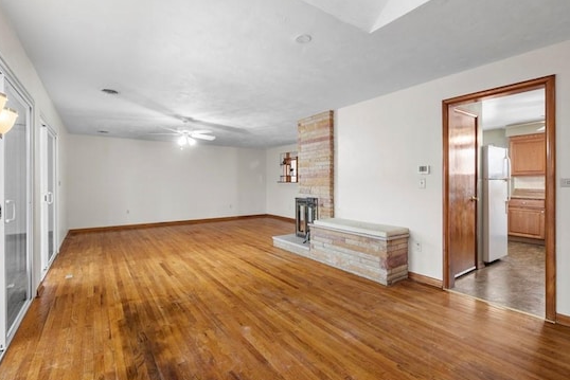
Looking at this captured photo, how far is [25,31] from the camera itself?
220 cm

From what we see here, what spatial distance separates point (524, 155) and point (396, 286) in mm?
5000

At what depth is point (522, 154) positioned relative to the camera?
20.7 ft

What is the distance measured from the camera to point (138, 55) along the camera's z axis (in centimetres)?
267

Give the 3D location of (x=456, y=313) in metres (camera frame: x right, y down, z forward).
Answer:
(1.70, 1.23, 2.92)

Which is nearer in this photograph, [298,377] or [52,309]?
[298,377]

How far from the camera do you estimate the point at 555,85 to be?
2687mm

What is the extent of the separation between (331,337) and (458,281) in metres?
2.36

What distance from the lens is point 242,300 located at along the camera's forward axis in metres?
3.16

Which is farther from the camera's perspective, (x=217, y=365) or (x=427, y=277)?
(x=427, y=277)

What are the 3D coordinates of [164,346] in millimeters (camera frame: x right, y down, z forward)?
(-978, 1265, 2264)

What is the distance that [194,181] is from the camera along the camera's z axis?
8.74 metres

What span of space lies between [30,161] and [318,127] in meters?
4.23

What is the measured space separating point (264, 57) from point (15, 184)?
2687 millimetres

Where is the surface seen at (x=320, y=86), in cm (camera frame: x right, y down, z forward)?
(46, -139, 371)

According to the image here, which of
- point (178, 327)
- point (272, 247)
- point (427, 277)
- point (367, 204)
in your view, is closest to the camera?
point (178, 327)

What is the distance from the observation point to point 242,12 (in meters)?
2.01

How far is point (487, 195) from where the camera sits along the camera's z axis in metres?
4.41

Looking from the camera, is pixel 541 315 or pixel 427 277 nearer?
pixel 541 315

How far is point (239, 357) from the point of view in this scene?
215 cm

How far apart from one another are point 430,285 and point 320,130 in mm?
3050

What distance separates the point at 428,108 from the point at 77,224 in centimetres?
821

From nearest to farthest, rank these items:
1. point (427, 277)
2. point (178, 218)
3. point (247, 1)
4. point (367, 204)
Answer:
point (247, 1) → point (427, 277) → point (367, 204) → point (178, 218)
